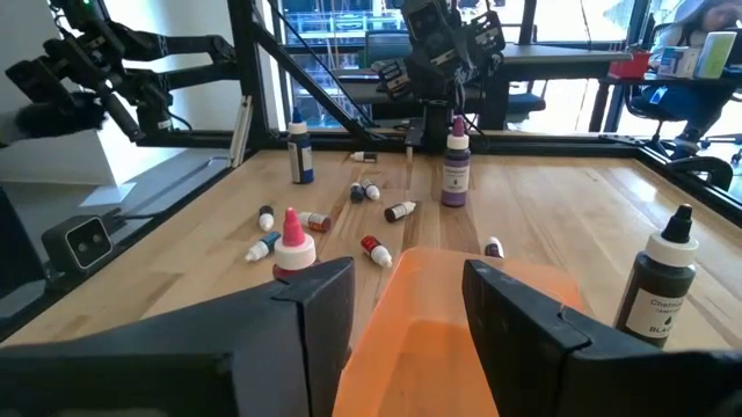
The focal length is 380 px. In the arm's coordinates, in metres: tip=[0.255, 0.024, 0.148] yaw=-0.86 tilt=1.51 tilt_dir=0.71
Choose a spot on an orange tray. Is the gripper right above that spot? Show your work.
Orange tray: pixel (413, 374)
Spot straight below the gripper: below the picture
Offset right in the picture ≈ 0.009 m
Offset up in the picture ≈ 0.108 m
Picture right, in the arm's axes = (cos(yaw), sin(yaw)) = (cos(-0.86), sin(-0.86)) = (0.652, -0.758)
Picture up, in the arm's axes = (-sin(yaw), cos(yaw)) = (0.758, 0.652)
Move = offset right * picture right + offset up * picture up = 0.009 * (0.652, -0.758) + 0.108 * (0.758, 0.652) = (0.088, 0.064) m
New position = tip + move = (0.255, 0.024) + (0.088, 0.064) = (0.343, 0.088) m
Length of the move = sqrt(0.088^2 + 0.064^2) = 0.109 m
Lined up (within 0.02 m)? 0.109 >= 0.02, so no
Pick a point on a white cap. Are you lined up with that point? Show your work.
White cap: pixel (295, 256)
Spot straight below the gripper: below the picture
Offset right in the picture ≈ -0.069 m
Offset up in the picture ≈ 0.122 m
Picture right, in the arm's axes = (cos(yaw), sin(yaw)) = (cos(-0.86), sin(-0.86)) = (0.652, -0.758)
Picture up, in the arm's axes = (-sin(yaw), cos(yaw)) = (0.758, 0.652)
Move = offset right * picture right + offset up * picture up = -0.069 * (0.652, -0.758) + 0.122 * (0.758, 0.652) = (0.047, 0.132) m
New position = tip + move = (0.255, 0.024) + (0.047, 0.132) = (0.302, 0.156) m
Length of the move = sqrt(0.047^2 + 0.132^2) = 0.140 m
Lined up (within 0.02 m)? 0.140 >= 0.02, so no
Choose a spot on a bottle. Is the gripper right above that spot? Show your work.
Bottle: pixel (663, 272)
Spot straight below the gripper: below the picture
Offset right in the picture ≈ 0.153 m
Offset up in the picture ≈ 0.092 m
Picture right, in the arm's axes = (cos(yaw), sin(yaw)) = (cos(-0.86), sin(-0.86)) = (0.652, -0.758)
Picture up, in the arm's axes = (-sin(yaw), cos(yaw)) = (0.758, 0.652)
Move = offset right * picture right + offset up * picture up = 0.153 * (0.652, -0.758) + 0.092 * (0.758, 0.652) = (0.169, -0.056) m
New position = tip + move = (0.255, 0.024) + (0.169, -0.056) = (0.424, -0.032) m
Length of the move = sqrt(0.169^2 + (-0.056)^2) = 0.178 m
Lined up (within 0.02 m)? 0.178 >= 0.02, so no
